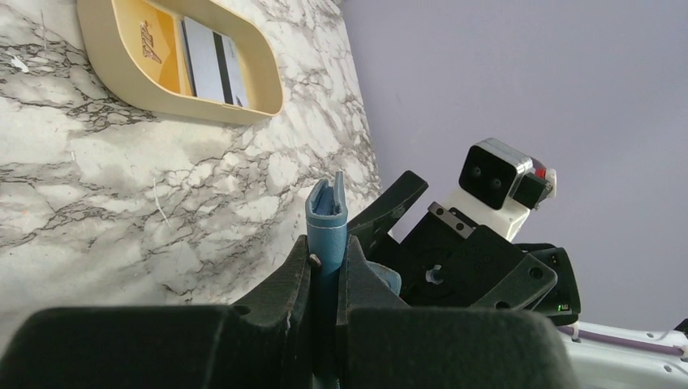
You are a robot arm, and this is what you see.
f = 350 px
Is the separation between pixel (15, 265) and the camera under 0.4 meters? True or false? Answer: true
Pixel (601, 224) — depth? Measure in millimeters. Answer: approx. 656 millimeters
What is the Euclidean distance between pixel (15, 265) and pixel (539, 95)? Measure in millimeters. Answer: approx. 777 millimeters
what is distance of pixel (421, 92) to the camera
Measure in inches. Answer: approx. 30.3 inches
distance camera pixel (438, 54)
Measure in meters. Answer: approx. 0.750 meters
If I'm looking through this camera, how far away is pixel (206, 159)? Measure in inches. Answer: approx. 12.8 inches
